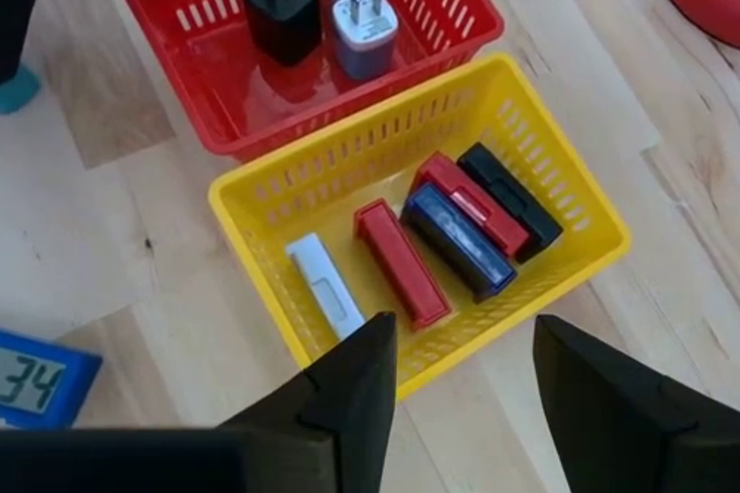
Input: If a printed copy of the photo were rotated by 180 degrees once, where would the blue digital clock at (x=8, y=375) be, right or left?
Output: Right
Input: In a per-half count of items, which half's total, left or right, does the yellow tray at (x=244, y=205) not add to?
Output: Right
Input: Sorting the image centre and the blue digital clock at (x=8, y=375) by x descending, which comes first, the object or the centre?
Output: The centre
